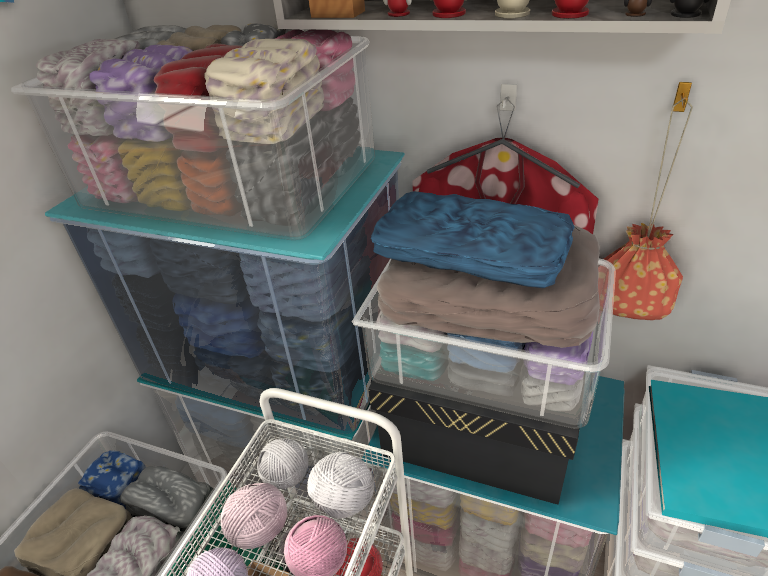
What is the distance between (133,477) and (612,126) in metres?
1.240

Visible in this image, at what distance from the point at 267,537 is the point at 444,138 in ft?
2.636

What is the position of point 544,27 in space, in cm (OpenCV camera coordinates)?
(23.5, -38.2, 79.7)

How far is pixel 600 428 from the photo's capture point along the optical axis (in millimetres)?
1174

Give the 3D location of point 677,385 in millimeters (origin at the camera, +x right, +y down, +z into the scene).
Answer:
(629, 209, 1165)

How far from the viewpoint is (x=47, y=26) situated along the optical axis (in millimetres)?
1042

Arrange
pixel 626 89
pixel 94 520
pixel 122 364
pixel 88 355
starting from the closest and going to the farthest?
1. pixel 626 89
2. pixel 94 520
3. pixel 88 355
4. pixel 122 364

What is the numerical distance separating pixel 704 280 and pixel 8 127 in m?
1.376

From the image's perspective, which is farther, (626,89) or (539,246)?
(626,89)

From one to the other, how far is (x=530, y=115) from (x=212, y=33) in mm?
609

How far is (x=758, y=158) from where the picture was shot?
3.068 feet

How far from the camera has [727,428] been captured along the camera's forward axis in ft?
3.516

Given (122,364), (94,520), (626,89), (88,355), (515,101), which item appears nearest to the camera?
(626,89)

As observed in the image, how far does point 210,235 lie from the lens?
0.935m

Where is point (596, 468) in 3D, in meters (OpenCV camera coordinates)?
(0.430, 0.365, 1.100)

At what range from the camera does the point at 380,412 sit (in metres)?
1.068

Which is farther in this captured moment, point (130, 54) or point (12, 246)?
point (12, 246)

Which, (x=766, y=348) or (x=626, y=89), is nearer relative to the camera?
(x=626, y=89)

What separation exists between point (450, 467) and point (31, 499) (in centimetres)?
90.7

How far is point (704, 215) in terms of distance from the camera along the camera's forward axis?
3.364ft

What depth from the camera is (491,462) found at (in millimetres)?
1039

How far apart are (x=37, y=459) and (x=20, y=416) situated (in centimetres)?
11.9

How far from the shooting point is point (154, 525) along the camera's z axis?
3.589 feet
